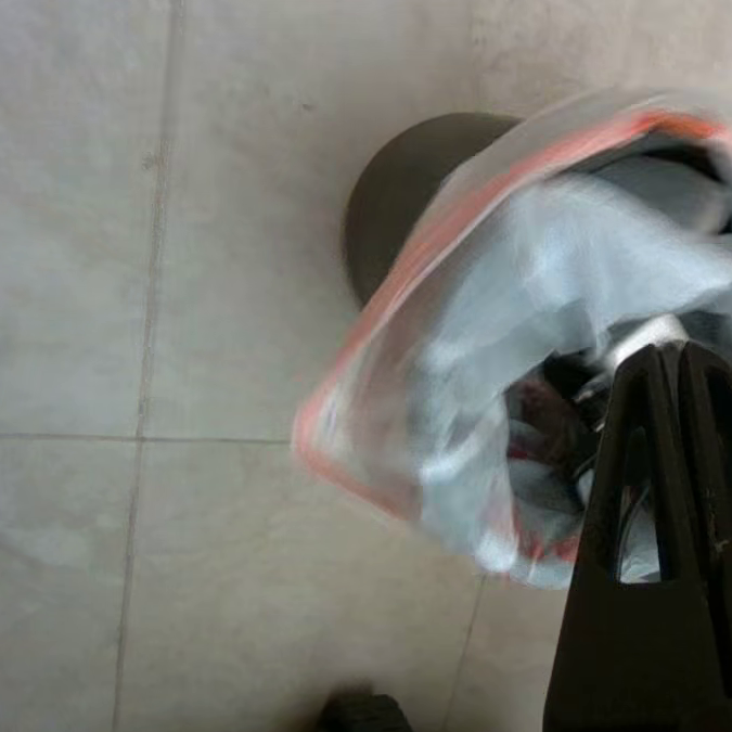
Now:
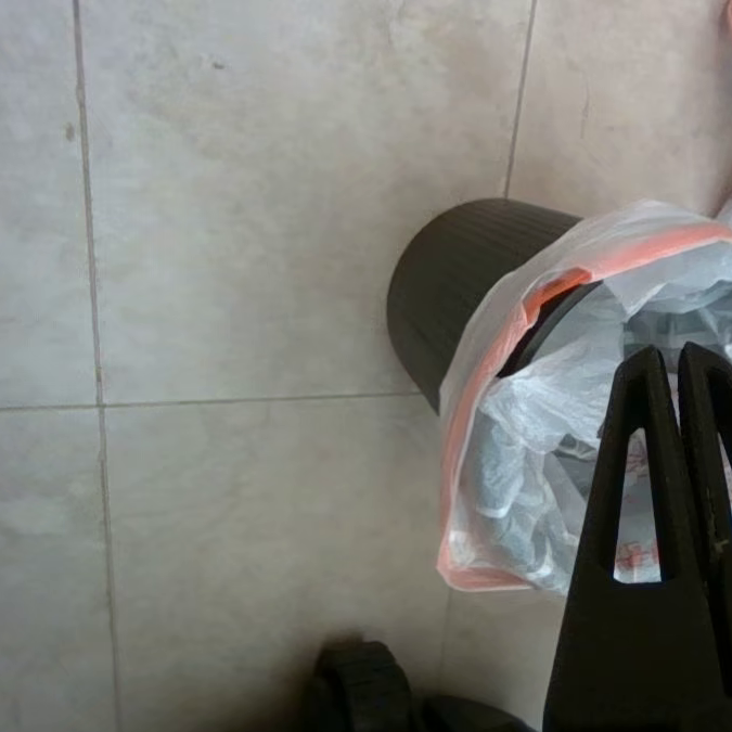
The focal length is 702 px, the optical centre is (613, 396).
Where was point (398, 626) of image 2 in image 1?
[409, 678]
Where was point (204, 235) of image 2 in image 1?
[267, 274]
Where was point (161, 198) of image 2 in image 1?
[229, 234]
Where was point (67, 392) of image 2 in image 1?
[108, 422]
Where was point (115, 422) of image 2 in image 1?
[152, 456]
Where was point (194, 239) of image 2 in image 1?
[257, 276]
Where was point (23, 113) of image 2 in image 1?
[105, 141]
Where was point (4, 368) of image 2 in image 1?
[49, 394]
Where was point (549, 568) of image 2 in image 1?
hidden
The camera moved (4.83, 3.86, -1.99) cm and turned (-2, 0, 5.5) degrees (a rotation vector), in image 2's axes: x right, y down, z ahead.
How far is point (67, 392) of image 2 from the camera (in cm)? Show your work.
Match in image 1: (108, 422)
Lens distortion: small
With the camera's turn undone = (108, 422) rotated by (2, 0, -5.5) degrees = (113, 446)
Disparity in y = 446 - 392 = 54 px
Pixels from centre = 446 - 396 = 50 px
Depth = (focal length · move down - pixels from centre · move ahead) / disparity = (702 · 3.86 - 50 · (-1.99)) / 54 = (2709.72 - (-99.5)) / 54 = 2809.22 / 54 = 52.0 cm
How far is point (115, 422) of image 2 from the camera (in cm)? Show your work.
Match in image 1: (152, 456)
Lens distortion: small
With the camera's turn undone = (152, 456) rotated by (2, 0, -5.5) degrees = (160, 475)
Disparity in y = 475 - 422 = 53 px
Pixels from centre = 475 - 396 = 79 px
Depth = (focal length · move down - pixels from centre · move ahead) / disparity = (702 · 3.86 - 79 · (-1.99)) / 53 = (2709.72 - (-157.21)) / 53 = 2866.93 / 53 = 54.1 cm
